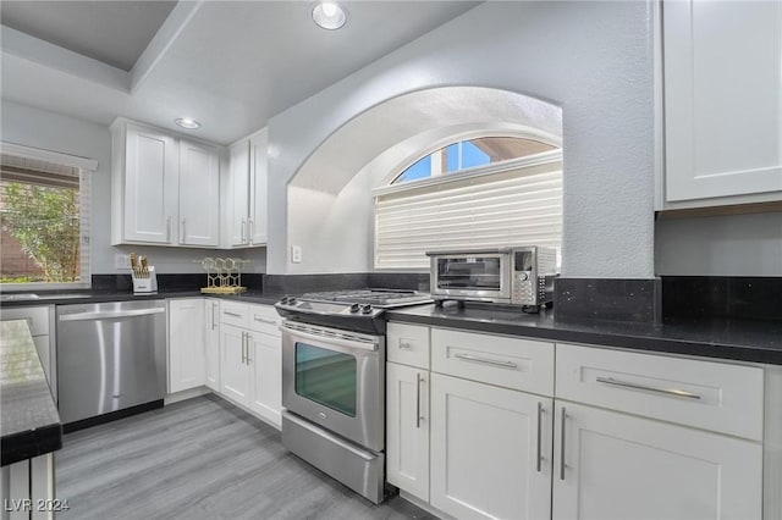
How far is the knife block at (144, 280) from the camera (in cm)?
284.9
